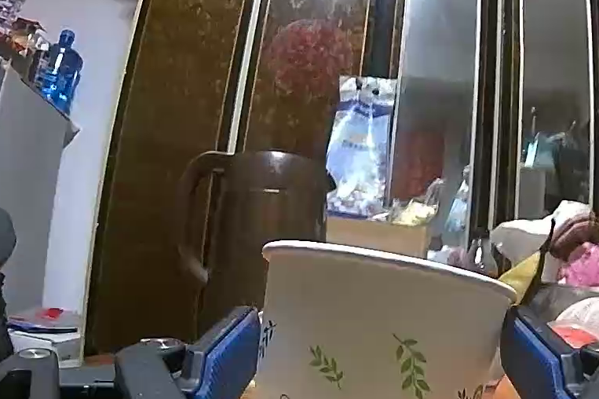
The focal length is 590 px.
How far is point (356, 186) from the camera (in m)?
1.25
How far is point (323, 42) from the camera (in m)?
1.39
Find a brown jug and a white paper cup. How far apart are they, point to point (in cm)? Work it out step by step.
Brown jug: at (268, 195), depth ≈ 68.5 cm
White paper cup: at (378, 347), depth ≈ 10.9 cm
Difference across the image ≈ 13.1 cm
Depth difference = 68.5 - 10.9 = 57.6 cm
Total distance = sqrt(difference across the image^2 + depth difference^2) = sqrt(13.1^2 + 57.6^2) = 59.1 cm
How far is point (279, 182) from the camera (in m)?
0.69
